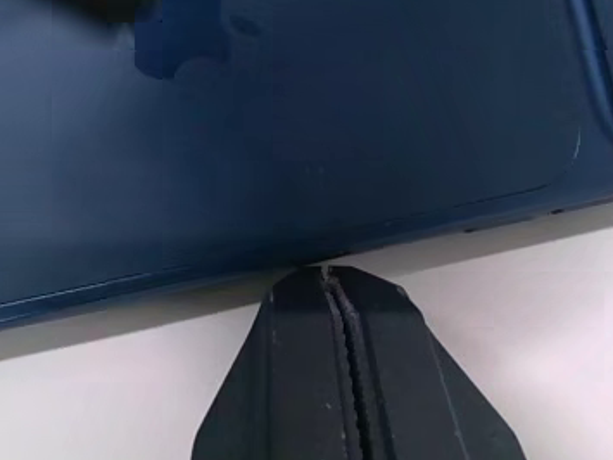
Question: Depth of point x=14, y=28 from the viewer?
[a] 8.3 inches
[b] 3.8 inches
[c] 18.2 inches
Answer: b

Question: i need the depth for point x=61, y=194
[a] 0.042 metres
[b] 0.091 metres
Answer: b

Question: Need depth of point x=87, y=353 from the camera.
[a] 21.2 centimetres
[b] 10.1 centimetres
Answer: b

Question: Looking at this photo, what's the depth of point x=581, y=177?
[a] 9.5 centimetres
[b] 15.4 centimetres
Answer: a

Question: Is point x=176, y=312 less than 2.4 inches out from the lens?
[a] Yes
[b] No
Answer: b

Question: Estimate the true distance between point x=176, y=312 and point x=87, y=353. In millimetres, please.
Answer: 15 millimetres

